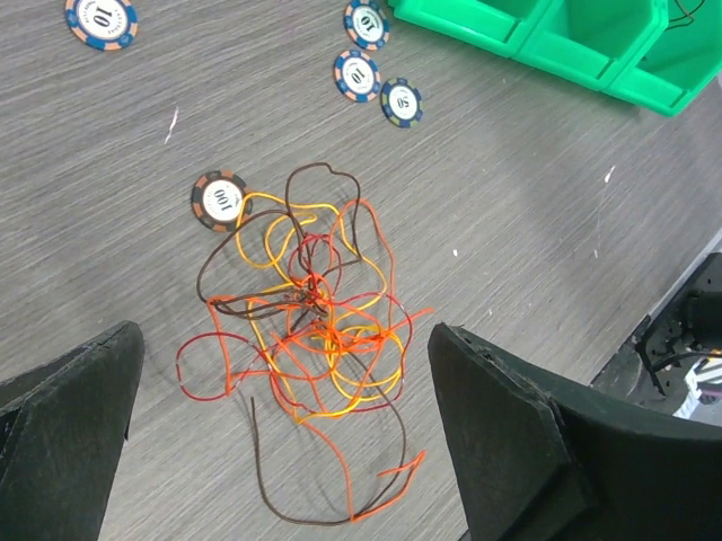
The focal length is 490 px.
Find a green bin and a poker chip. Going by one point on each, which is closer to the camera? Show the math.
Green bin: pixel (493, 23), depth ≈ 38.3 cm
Poker chip: pixel (107, 28), depth ≈ 29.0 cm
Depths: 29.0 < 38.3
Answer: poker chip
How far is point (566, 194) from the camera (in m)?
0.471
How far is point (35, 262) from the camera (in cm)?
26.7
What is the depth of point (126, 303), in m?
0.287
